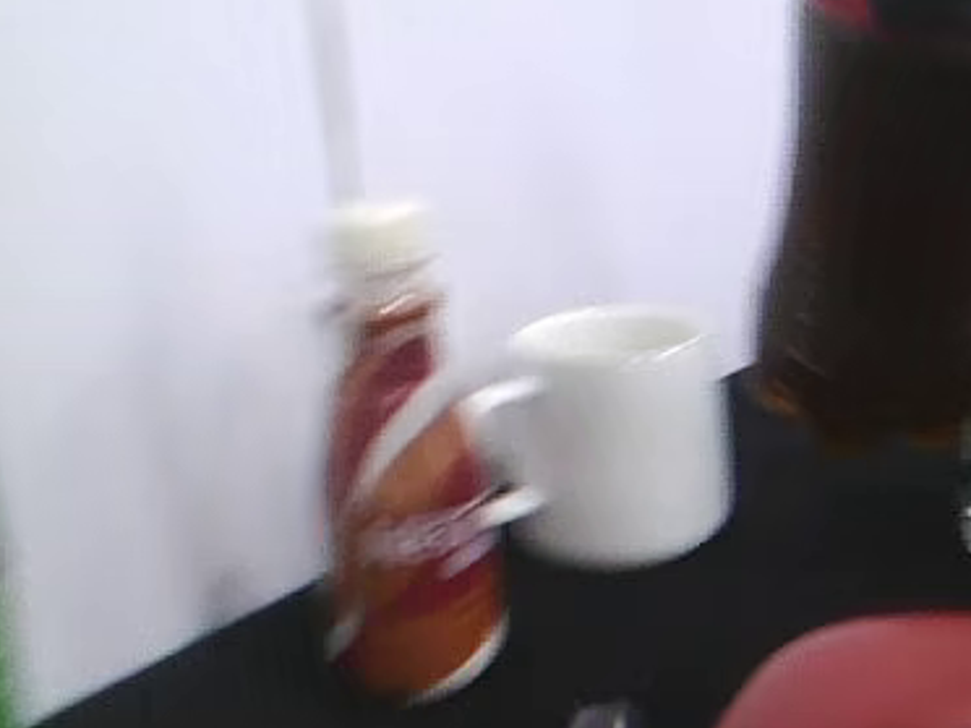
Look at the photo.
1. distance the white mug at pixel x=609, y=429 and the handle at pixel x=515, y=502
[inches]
2.0 in
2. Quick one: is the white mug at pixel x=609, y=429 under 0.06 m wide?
no
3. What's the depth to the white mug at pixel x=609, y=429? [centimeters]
50.3 cm
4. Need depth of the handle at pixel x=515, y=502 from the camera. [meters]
0.517 m
